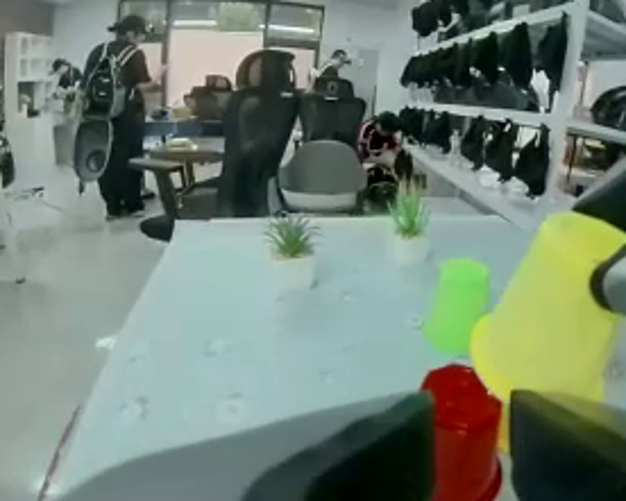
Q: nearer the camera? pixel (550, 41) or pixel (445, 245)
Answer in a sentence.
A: It looks like pixel (445, 245) is nearer.
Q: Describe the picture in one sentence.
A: A gripper holds a red object over a light-coloured table with green and yellow cups and two small potted plants, while people, office chairs and shelves of dark items fill the room behind.
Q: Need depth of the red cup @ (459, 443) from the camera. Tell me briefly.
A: Looks like 15.3 centimeters.
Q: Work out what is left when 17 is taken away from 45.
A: 28
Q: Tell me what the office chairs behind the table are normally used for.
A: They are used for sitting on, usually while working at a desk.
